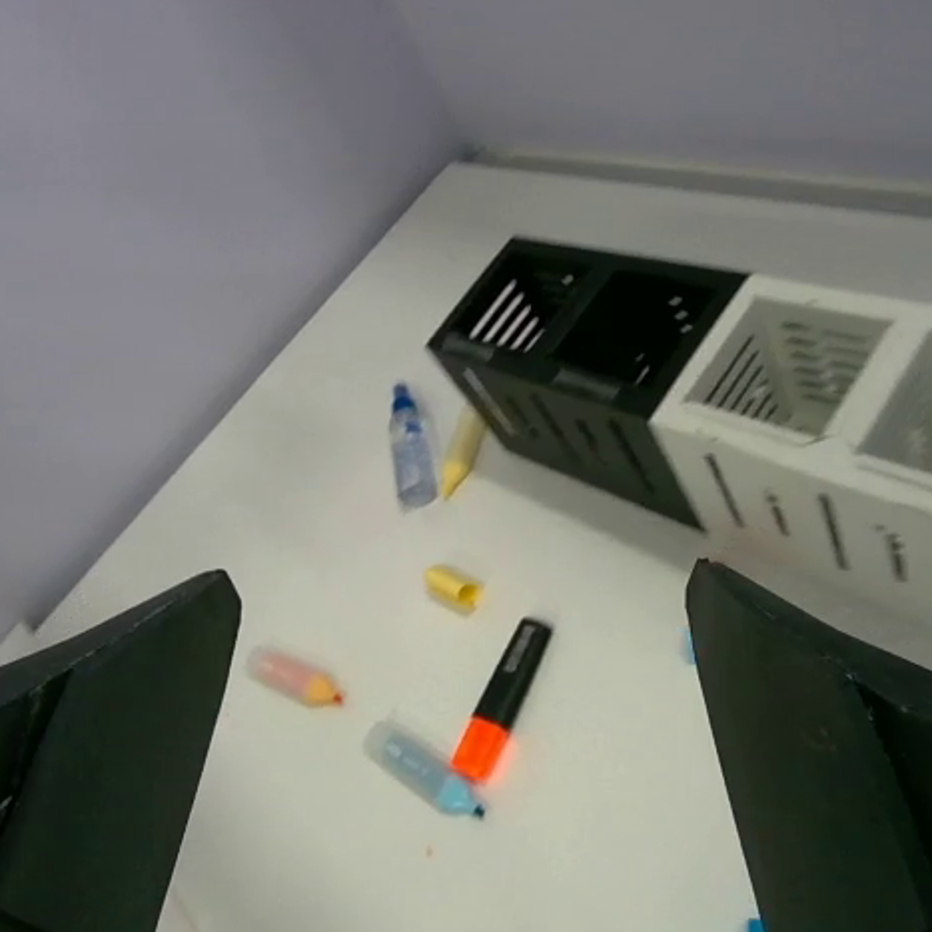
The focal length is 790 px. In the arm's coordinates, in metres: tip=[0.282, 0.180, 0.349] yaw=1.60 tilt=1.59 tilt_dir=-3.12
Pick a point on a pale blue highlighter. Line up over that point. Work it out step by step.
Pale blue highlighter: at (394, 747)
Going straight down, the gripper lands at: (776, 922)
Gap right in the picture ≈ -0.211 m
Gap up in the picture ≈ 0.117 m
Picture right, in the arm's axes = (cos(yaw), sin(yaw)) = (cos(1.60), sin(1.60)) = (-0.029, 1.000)
Picture up, in the arm's axes = (-sin(yaw), cos(yaw)) = (-1.000, -0.029)
Move = gap right × picture right + gap up × picture up = -0.211 × (-0.029, 1.000) + 0.117 × (-1.000, -0.029) = (-0.111, -0.214) m
Target = tip + move = (0.282, 0.180) + (-0.111, -0.214) = (0.171, -0.034) m
Length of the move = √((-0.111)² + (-0.214)²) = 0.241 m
Lined up to begin with (within 0.02 m)? 0.241 ≥ 0.02, so no
